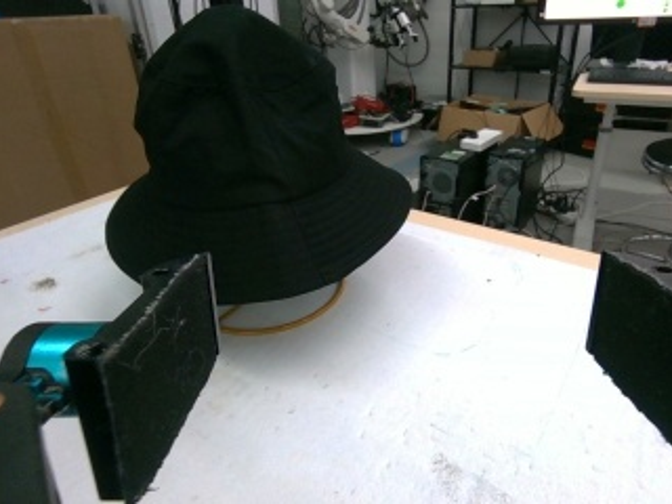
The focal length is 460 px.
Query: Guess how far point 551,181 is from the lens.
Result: 232.9 cm
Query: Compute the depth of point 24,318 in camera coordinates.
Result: 45.1 cm
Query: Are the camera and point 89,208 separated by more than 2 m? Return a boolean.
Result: false
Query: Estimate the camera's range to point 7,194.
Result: 184.2 cm
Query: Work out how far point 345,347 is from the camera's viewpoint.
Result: 37.8 cm
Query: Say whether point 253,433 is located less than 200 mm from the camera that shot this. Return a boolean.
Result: false
